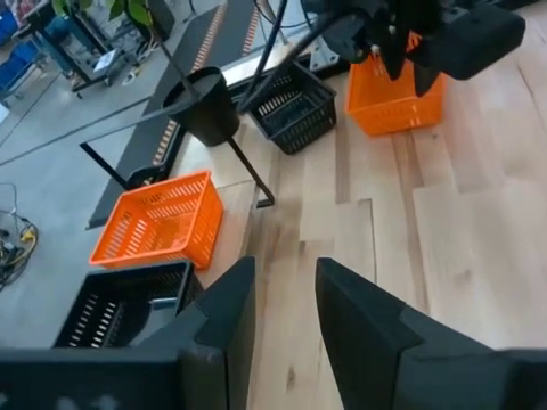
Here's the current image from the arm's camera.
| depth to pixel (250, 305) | 0.082 metres |
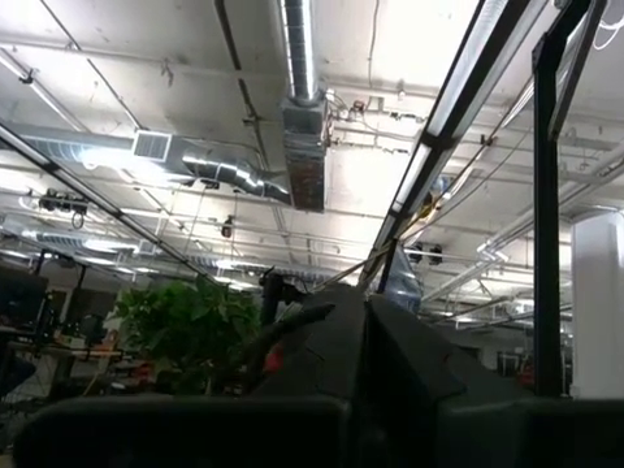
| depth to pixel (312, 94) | 2.323 metres |
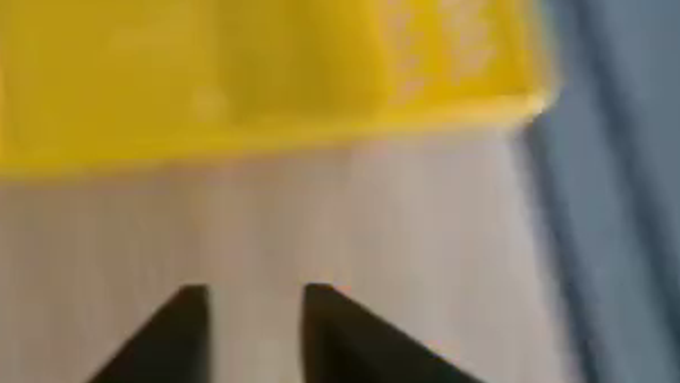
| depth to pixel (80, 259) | 0.207 metres |
